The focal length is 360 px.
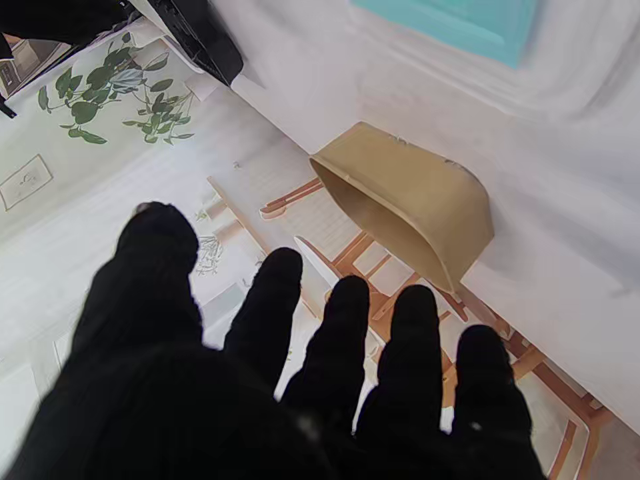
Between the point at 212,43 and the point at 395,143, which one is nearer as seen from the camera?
the point at 395,143

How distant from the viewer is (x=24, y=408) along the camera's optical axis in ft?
1.78

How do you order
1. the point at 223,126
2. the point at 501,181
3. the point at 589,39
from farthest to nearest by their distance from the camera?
the point at 223,126, the point at 501,181, the point at 589,39

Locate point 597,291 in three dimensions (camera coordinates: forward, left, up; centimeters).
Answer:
(23.9, -17.6, -3.3)

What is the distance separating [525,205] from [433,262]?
9.7 cm

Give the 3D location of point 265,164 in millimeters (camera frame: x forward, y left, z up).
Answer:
(704, 107, 148)

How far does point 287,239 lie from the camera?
62.6 cm

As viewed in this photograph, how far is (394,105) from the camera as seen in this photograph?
10.10 inches

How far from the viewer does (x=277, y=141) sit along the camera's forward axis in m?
0.72

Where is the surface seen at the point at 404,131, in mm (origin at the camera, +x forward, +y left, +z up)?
(272, -62, 81)

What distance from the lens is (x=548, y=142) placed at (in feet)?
0.58

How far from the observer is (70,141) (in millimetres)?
818

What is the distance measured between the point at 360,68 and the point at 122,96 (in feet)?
2.65

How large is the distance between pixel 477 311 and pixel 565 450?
19.4 cm

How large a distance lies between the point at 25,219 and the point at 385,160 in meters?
0.82

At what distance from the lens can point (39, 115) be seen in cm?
86.4

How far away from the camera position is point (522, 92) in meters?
0.17

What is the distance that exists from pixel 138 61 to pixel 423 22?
927 mm

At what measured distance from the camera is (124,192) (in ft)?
2.39

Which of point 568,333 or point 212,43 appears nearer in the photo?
point 568,333

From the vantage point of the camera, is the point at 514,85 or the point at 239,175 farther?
the point at 239,175

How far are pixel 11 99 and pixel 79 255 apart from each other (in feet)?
1.84

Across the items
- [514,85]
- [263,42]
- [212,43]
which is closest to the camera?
[514,85]
